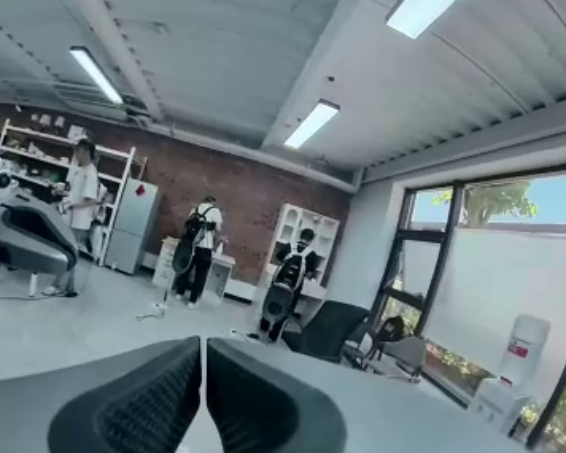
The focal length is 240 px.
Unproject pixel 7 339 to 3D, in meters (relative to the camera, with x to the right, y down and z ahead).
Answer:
(-2.283, 1.100, 1.089)

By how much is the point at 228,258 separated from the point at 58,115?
5.407 m

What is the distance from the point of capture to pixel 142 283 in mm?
3795

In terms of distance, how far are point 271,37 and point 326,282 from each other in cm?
488.1

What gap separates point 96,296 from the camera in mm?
2614

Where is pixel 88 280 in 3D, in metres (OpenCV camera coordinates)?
(-3.006, 0.941, 2.926)

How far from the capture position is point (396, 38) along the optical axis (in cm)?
187.1

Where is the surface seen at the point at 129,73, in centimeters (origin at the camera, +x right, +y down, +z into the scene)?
(-221.0, -240.6, 274.6)

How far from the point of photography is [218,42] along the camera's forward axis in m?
2.253

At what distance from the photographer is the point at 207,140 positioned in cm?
447.4

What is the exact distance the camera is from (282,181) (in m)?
5.291

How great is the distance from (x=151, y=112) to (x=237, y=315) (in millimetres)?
4409

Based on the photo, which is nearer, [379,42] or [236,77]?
[379,42]

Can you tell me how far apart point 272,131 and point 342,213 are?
2666 millimetres

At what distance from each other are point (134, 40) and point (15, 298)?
3633 millimetres

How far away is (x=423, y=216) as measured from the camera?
168.17 inches

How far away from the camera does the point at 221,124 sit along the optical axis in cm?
465.8

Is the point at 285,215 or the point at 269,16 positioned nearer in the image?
the point at 269,16

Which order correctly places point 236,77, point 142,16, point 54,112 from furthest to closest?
point 54,112
point 236,77
point 142,16

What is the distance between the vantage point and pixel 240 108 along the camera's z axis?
12.742 feet

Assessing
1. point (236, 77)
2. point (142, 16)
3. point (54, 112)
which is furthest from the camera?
point (54, 112)

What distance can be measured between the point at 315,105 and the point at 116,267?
428.1 centimetres
